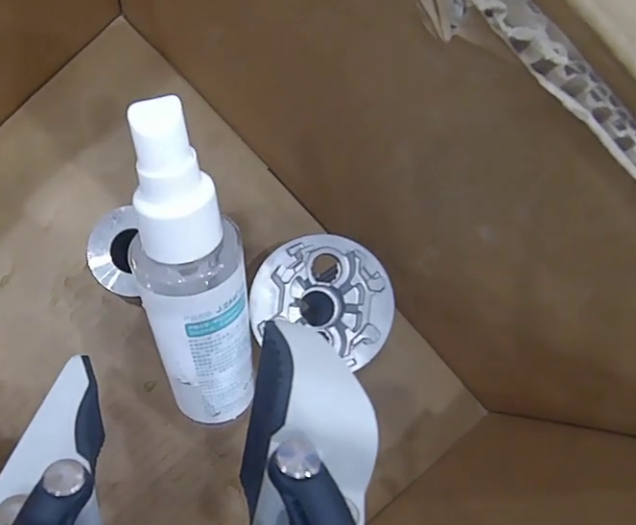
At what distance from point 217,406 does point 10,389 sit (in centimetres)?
11.5

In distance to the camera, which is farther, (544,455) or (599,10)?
(544,455)

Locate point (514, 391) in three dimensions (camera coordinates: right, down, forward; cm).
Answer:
(8.6, 5.9, 22.4)

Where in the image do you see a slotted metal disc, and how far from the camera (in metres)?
[329, 302], 0.203 metres

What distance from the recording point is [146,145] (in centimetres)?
12.3

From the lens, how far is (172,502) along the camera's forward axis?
0.707 ft

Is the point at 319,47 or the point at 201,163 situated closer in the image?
the point at 319,47

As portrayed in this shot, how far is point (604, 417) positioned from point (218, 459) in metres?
0.164

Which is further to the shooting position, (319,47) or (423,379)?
(423,379)

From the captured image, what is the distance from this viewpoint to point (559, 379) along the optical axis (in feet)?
0.620

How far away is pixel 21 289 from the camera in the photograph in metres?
0.214

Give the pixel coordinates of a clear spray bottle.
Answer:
[194, 284]

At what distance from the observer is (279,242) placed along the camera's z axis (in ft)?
0.822

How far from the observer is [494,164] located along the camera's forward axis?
140 millimetres

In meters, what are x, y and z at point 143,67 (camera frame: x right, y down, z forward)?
(-0.092, -0.103, 0.247)

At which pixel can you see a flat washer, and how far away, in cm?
(107, 255), 18.1 cm

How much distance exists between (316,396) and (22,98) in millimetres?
220

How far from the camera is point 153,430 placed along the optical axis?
0.720 ft

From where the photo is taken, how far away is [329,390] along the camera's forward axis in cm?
9.8

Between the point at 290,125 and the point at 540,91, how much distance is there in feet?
0.350
